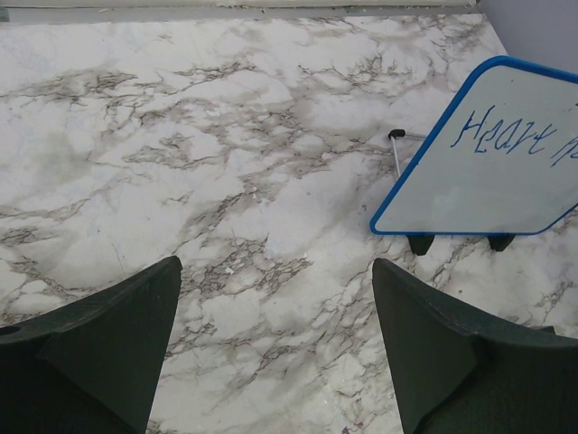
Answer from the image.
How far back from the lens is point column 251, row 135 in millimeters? About 410 mm
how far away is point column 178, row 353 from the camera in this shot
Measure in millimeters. About 315 mm
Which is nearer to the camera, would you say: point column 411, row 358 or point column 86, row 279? Point column 411, row 358
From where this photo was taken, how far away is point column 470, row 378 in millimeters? About 69 mm
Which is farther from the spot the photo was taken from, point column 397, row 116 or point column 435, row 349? Point column 397, row 116
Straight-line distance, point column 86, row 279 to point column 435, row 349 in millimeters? About 309 mm
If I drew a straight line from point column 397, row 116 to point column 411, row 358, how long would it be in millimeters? About 461 mm
